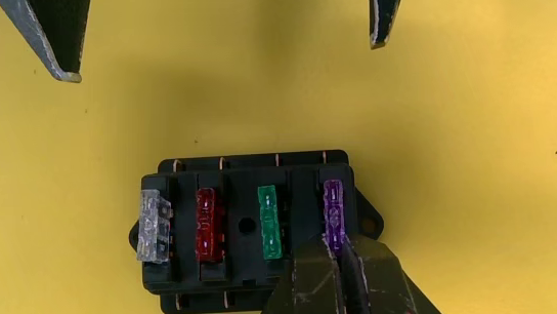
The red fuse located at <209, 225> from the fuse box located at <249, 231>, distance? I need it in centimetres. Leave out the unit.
1.3
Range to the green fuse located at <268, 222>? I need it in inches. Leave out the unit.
4.4
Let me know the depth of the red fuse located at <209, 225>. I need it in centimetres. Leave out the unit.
10.9
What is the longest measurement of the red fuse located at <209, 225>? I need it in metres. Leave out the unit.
0.020
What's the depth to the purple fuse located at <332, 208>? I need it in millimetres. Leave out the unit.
104
